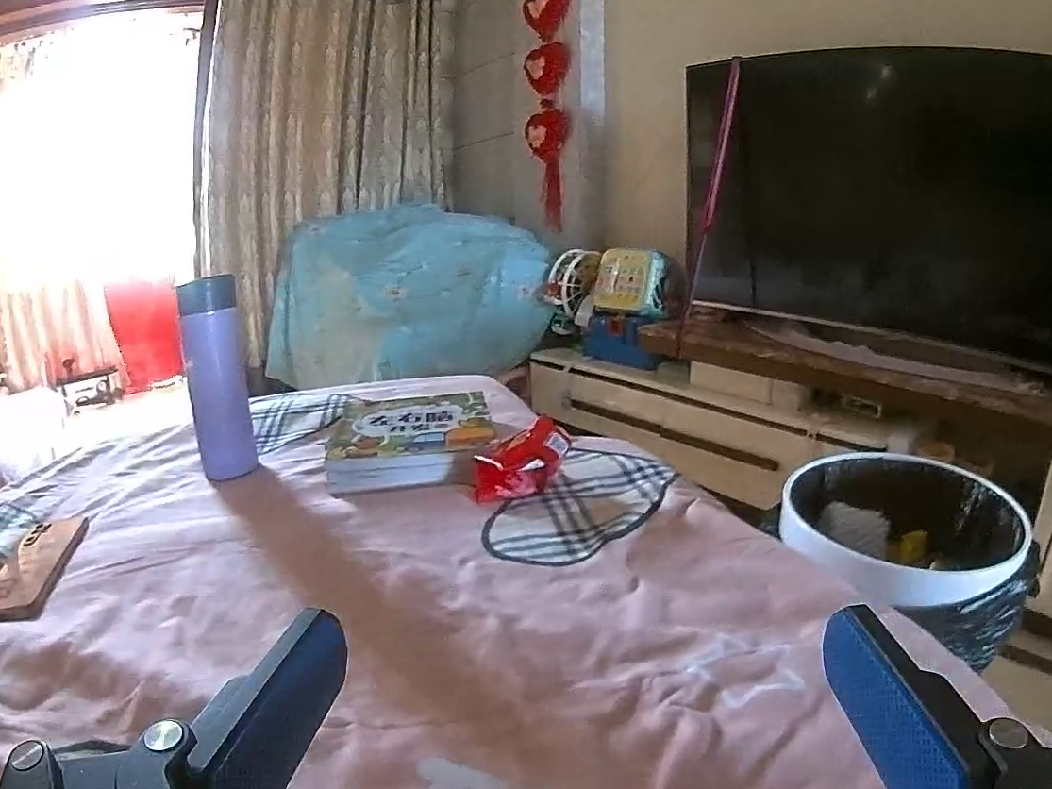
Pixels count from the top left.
Question: After a horizontal flip of the picture, would the red snack wrapper sit further to the right or left than the purple flask?
Answer: Left.

Question: If the TV were nudged slightly to the right from the camera's view, would the TV and the picture book end up closer together or further apart?
Answer: Further apart.

Question: To bring the TV horizontally closer to the picture book, is moving it leftward in the image the wrong way?
Answer: No.

Question: If you swept your gaze across the photo from one side edge to the other, which edge, left or right, should you start from to reach the purple flask as late as possible?
Answer: Right.

Question: Sliding a ruler held flat across the picture from its bottom edge upward, which of the TV or the purple flask does the ruler reach first?
Answer: The purple flask.

Question: To blur out the part of the low cabinet at (747, 421) for privacy, which half of the image can stay sharp, right or left?
Answer: Left.

